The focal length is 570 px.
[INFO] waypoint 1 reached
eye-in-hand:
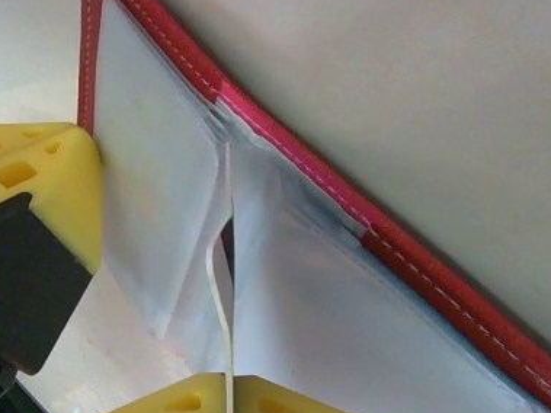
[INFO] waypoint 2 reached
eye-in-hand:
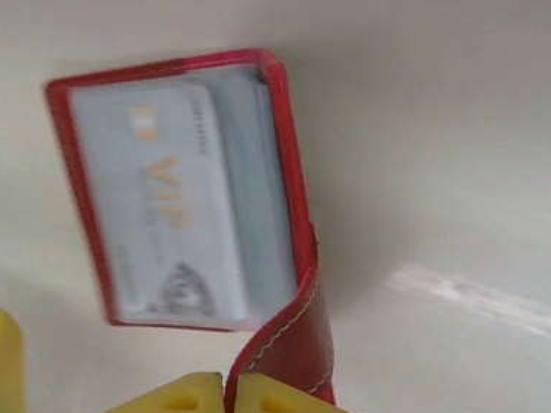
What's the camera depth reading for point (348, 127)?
18.3cm
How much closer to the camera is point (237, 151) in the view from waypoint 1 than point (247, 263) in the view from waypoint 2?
6.9cm
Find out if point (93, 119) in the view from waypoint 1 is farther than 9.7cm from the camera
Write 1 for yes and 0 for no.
1
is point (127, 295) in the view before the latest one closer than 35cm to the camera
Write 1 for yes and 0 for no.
1
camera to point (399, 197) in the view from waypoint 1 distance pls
11.3cm
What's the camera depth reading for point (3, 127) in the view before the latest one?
16.6cm
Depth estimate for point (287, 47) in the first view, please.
11.8cm
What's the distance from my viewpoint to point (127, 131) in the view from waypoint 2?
20.5cm
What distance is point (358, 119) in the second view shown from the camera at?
18.1cm
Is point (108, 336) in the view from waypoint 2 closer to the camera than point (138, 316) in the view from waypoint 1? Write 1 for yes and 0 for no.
0
